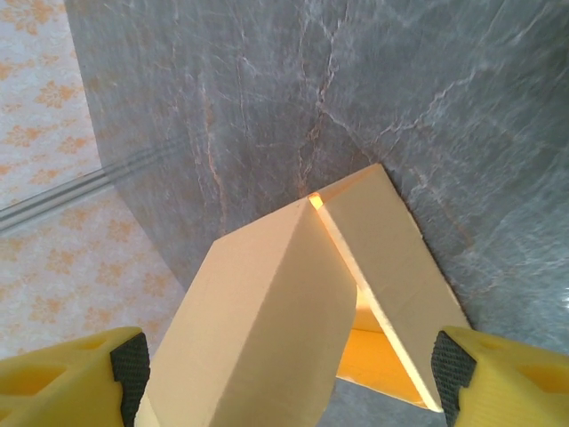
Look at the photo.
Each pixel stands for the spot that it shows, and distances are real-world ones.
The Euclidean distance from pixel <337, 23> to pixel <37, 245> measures 0.770 meters.
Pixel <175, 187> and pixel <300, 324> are 0.313 meters apart.
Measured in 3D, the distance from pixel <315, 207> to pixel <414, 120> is 0.051 meters.
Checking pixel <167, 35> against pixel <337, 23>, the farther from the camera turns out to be pixel <167, 35>.
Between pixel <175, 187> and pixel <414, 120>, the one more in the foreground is pixel <414, 120>.
